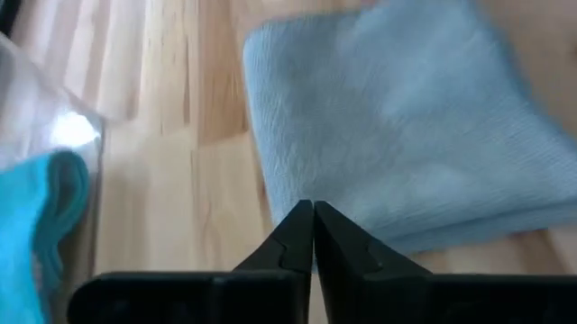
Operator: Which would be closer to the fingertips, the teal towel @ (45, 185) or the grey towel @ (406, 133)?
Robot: grey towel
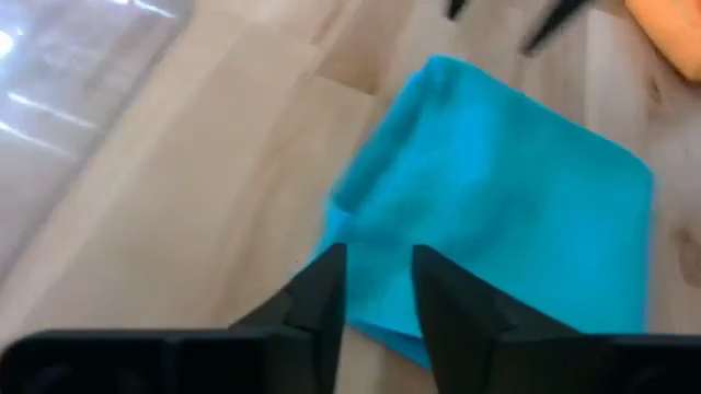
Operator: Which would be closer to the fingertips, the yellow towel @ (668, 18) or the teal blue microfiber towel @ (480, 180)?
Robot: teal blue microfiber towel
